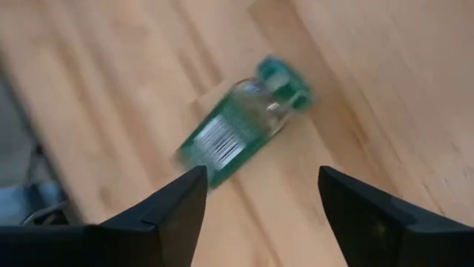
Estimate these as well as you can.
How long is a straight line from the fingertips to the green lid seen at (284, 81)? 6.7 cm.
